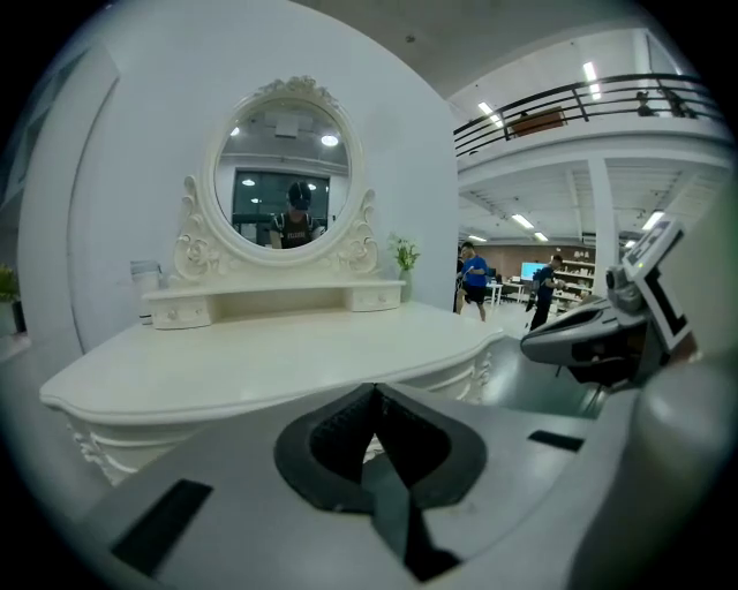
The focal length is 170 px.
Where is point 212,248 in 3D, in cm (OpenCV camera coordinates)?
(-45.1, -13.2, 38.8)

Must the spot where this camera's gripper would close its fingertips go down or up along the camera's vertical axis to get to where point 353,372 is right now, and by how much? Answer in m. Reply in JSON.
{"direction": "down", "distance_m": 0.055}

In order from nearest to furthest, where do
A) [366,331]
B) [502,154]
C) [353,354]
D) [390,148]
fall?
[353,354] → [366,331] → [390,148] → [502,154]

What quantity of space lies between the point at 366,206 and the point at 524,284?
5889 millimetres

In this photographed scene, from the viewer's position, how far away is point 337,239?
55.3cm

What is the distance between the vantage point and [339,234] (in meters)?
0.554

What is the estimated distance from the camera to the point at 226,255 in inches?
16.20

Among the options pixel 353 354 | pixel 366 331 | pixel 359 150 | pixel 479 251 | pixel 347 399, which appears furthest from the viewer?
pixel 479 251

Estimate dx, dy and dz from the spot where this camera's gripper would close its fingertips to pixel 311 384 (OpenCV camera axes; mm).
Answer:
(-80, 60, 85)

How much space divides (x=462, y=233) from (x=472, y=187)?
81.20 inches

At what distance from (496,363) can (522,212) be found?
13.731ft

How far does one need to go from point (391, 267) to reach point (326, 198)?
0.356 m

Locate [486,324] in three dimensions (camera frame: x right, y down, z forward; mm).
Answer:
(322, 85, 423)

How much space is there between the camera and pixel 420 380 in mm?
242

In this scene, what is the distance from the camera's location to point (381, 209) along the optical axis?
62.3 cm

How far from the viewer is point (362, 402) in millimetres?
89

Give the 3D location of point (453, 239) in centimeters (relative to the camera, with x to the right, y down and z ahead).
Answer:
(47.5, -31.2, 90.1)

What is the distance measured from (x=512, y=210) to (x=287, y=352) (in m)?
5.361

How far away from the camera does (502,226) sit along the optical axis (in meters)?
3.936

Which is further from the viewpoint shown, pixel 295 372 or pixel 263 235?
pixel 263 235

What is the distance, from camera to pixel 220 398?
14.4 cm

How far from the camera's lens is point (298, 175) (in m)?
0.496

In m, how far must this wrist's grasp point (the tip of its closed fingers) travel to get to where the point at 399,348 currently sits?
0.199

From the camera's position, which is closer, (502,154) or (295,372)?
(295,372)

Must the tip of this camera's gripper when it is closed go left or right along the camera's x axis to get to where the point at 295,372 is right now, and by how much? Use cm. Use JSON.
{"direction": "left", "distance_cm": 11.0}

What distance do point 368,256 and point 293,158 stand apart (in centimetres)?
44.0

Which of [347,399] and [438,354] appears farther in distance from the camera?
[438,354]
